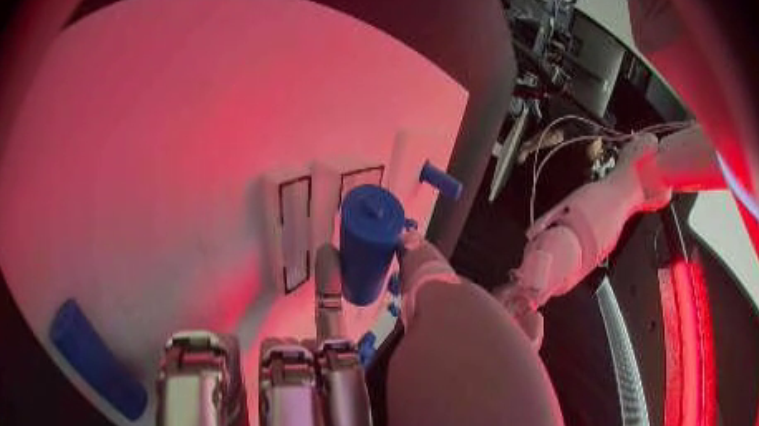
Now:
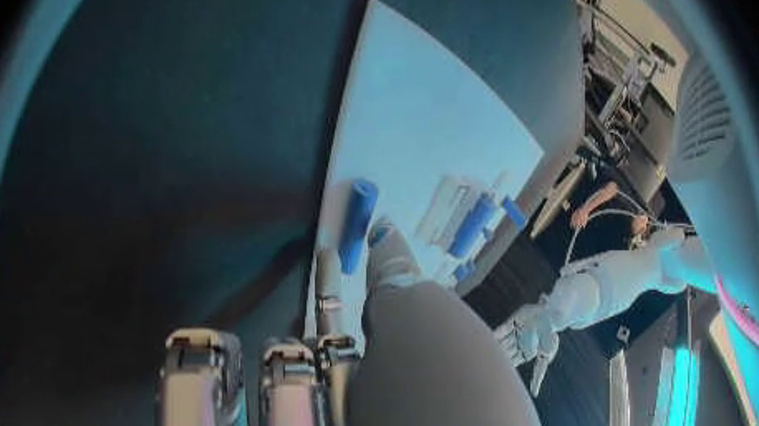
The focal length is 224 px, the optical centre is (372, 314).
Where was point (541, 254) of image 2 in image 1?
[507, 214]
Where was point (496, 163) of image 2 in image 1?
[381, 118]
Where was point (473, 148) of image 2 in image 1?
[302, 107]
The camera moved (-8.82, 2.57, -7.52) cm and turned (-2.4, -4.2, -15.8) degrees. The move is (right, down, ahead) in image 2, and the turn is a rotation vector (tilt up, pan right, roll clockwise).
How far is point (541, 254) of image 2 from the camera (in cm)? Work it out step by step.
Same point in image 1: (507, 214)
Lens distortion: too large to triangulate
Estimated depth: about 171.0 cm
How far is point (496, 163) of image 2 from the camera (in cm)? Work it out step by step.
Same point in image 1: (381, 118)
Lens distortion: too large to triangulate
Estimated depth: about 19.9 cm
